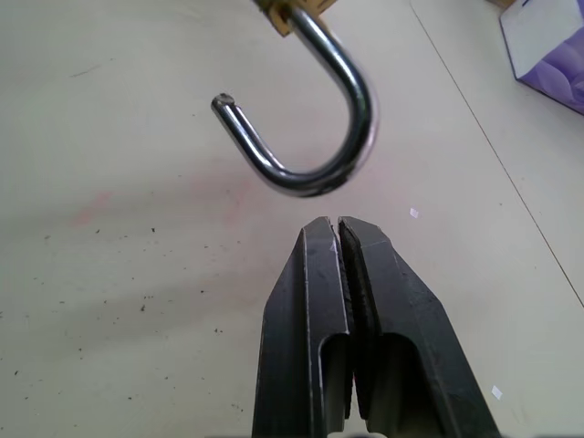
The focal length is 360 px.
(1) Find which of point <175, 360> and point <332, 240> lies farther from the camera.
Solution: point <175, 360>
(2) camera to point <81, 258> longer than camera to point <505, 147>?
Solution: no
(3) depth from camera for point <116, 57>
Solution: 15.1 cm
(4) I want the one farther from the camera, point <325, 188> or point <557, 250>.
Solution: point <557, 250>
